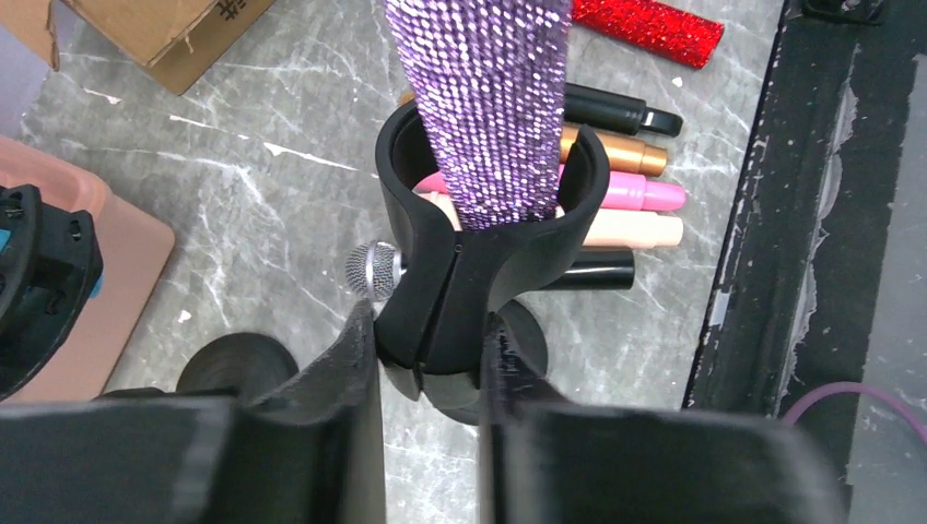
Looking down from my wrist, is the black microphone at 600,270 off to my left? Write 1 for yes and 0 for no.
0
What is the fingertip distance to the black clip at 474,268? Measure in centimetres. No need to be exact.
3
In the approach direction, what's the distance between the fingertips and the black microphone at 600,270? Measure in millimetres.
154
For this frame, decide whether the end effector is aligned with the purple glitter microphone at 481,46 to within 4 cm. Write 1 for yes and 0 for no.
0
